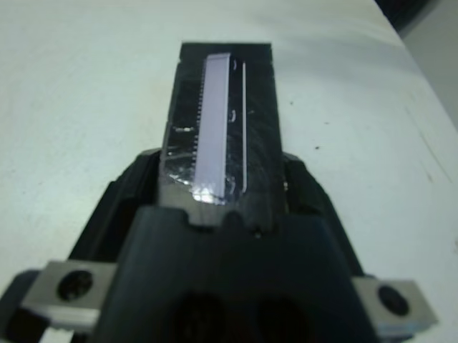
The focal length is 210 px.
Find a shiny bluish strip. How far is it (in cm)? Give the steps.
Location: (214, 106)
Edge pixels: (198, 127), (226, 128)
Size in pixels = sqrt((226 - 198)^2 + (128 - 127)^2) = 28 px
Physical size: about 1.4 cm
Distance from the camera = focal length * physical size / size in pixels = 210 * 1.4 / 28 = 10.5 cm
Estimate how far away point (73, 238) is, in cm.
10.5
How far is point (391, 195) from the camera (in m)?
0.15
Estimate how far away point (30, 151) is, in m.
0.12
